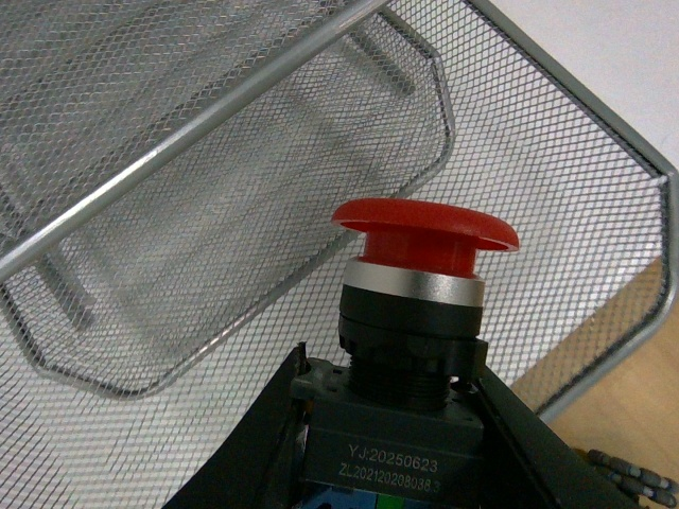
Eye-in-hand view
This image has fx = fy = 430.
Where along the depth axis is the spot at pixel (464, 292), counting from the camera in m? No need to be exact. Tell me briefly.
Roughly 0.08 metres from the viewpoint.
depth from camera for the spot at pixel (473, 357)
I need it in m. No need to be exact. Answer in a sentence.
I'd estimate 0.08 metres.
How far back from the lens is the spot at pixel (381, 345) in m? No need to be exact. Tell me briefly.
0.08 metres from the camera.
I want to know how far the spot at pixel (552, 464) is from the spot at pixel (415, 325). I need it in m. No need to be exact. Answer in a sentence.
The distance is about 0.03 metres.
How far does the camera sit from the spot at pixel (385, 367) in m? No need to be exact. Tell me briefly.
About 0.08 metres from the camera.
